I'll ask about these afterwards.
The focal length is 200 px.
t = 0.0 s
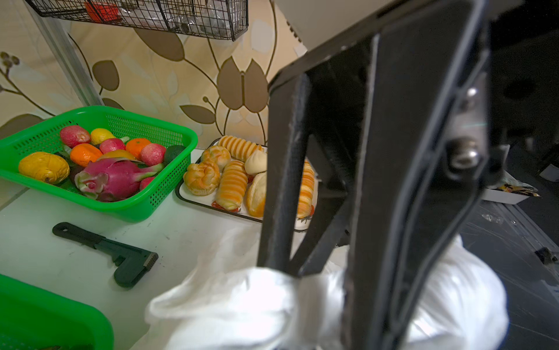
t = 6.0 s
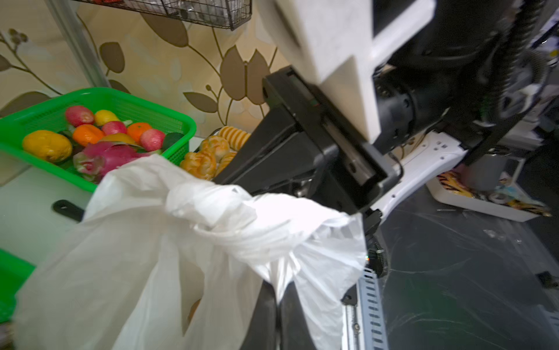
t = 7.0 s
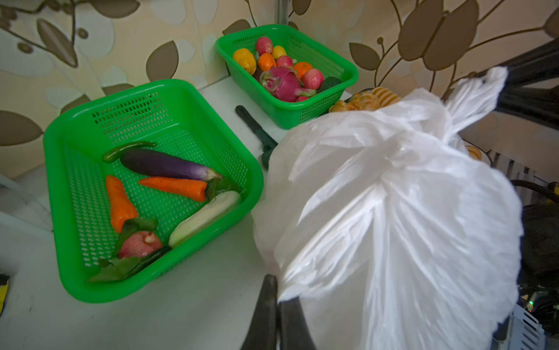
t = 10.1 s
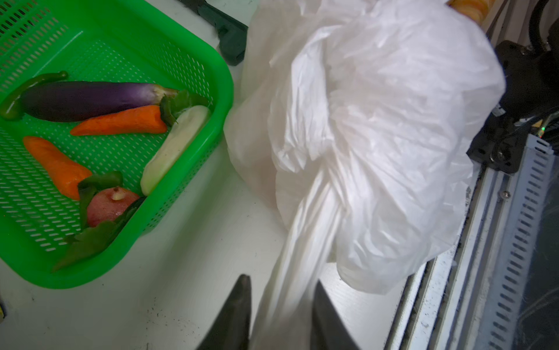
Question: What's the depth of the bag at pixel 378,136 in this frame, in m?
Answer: 0.080 metres

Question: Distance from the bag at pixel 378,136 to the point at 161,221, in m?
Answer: 0.290 metres

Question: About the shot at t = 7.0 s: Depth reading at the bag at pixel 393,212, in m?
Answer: 0.078 metres

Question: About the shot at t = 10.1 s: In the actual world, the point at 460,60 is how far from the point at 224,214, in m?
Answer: 0.262 metres

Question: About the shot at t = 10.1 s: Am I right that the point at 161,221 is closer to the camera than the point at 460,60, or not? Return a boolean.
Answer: False

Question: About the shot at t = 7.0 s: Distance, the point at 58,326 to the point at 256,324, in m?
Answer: 0.390 metres

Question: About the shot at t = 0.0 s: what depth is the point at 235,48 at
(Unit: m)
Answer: 0.491 metres

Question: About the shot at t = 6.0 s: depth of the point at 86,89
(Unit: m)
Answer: 0.540 metres

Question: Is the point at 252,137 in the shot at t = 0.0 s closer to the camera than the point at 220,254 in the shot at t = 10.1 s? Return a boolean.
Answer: False

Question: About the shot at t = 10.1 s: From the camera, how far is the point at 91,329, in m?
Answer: 0.248 metres

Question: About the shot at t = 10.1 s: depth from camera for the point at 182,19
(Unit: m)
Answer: 0.337 metres

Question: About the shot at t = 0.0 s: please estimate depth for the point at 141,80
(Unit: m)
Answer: 0.566 metres

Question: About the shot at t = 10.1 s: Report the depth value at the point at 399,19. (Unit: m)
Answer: 0.086 metres

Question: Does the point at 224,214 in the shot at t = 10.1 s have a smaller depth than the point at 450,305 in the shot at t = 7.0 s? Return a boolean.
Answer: False

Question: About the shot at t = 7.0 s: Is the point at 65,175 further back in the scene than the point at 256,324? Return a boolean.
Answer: True

